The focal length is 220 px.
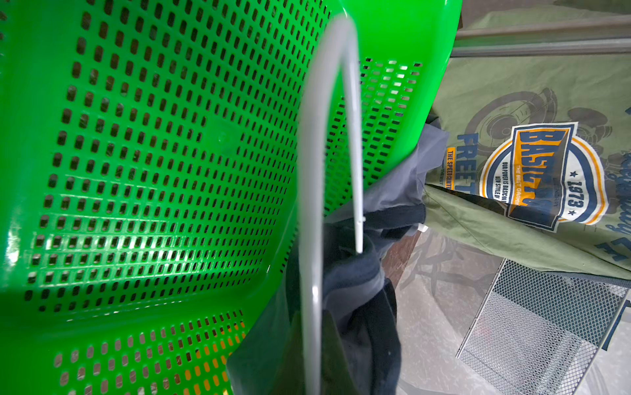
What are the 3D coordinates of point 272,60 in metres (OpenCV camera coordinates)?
(-0.035, -0.106, 0.184)

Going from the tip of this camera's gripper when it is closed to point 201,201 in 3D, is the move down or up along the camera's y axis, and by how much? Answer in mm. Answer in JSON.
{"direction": "up", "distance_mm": 47}

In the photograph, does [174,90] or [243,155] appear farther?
[243,155]

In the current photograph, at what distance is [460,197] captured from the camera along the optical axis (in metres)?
0.36

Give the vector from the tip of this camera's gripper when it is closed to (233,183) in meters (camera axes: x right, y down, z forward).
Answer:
(-0.072, -0.061, 0.103)

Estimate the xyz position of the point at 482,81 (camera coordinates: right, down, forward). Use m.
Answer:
(0.229, -0.147, 0.300)

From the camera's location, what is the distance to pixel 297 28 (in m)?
0.19

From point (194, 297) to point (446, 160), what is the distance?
40.1 centimetres

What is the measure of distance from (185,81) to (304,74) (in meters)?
0.11

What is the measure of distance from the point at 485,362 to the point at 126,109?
2.709 ft

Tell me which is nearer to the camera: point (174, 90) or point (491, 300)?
point (174, 90)

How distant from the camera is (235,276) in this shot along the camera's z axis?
0.24 m

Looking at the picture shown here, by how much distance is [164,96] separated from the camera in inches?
5.69

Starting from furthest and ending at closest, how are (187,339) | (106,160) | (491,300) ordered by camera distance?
(491,300) → (187,339) → (106,160)

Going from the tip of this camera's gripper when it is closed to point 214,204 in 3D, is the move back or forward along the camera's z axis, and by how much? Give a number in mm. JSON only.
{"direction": "forward", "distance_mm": 99}

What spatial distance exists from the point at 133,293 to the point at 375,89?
0.883 feet

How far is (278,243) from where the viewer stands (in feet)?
0.85

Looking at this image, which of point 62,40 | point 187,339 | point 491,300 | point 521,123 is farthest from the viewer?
point 491,300

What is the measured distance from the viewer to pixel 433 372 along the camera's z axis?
657 mm

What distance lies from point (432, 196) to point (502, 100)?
155 millimetres

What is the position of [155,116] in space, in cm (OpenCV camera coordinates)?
(-10.4, -4.9, 14.5)

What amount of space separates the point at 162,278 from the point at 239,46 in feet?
0.60

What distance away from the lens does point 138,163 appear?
147 mm

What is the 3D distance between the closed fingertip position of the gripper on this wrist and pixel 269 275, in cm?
18.0

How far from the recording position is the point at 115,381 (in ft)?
0.48

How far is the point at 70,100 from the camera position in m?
0.12

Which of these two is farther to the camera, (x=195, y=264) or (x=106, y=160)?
(x=195, y=264)
